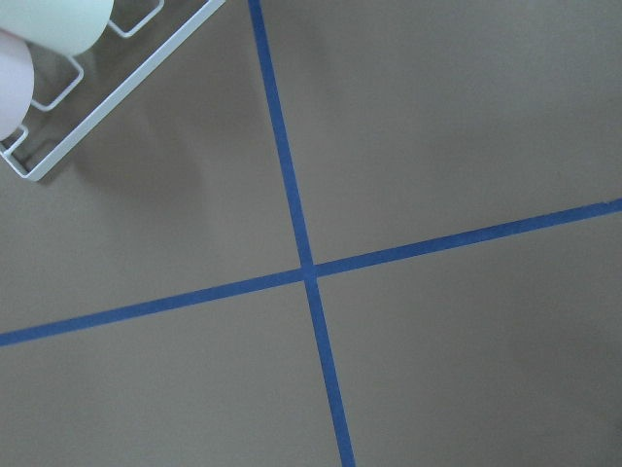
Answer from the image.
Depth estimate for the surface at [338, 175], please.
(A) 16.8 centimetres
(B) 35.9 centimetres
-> (B) 35.9 centimetres
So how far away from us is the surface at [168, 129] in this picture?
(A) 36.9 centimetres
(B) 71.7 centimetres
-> (A) 36.9 centimetres
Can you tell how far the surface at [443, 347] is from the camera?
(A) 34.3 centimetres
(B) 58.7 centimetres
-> (A) 34.3 centimetres
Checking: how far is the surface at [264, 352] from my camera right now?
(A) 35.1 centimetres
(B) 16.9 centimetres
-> (A) 35.1 centimetres
